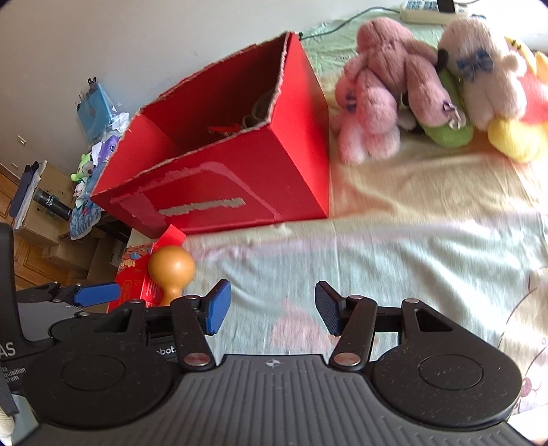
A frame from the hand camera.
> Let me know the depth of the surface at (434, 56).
It's about 0.161 metres away.
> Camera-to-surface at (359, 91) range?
0.203 metres or so.
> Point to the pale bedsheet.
(394, 260)
